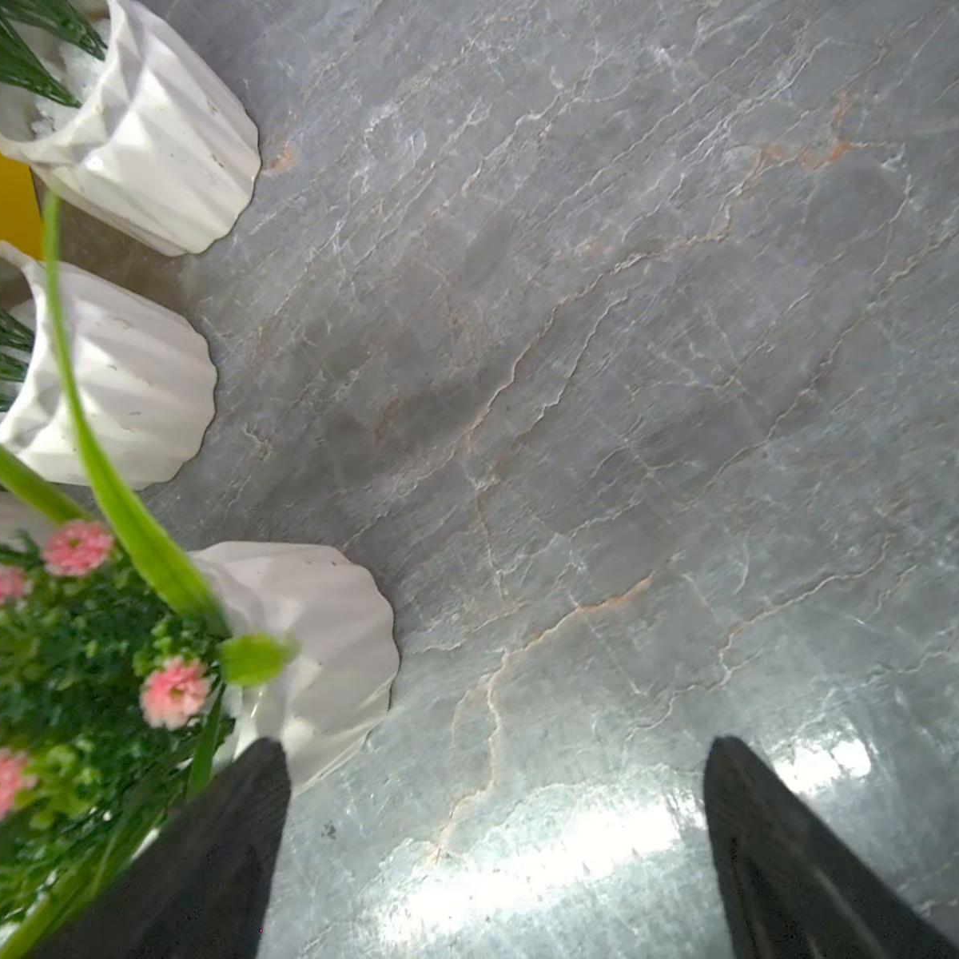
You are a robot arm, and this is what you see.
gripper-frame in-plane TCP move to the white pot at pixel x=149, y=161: Left 15 cm and up 9 cm
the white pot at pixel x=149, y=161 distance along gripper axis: 20 cm
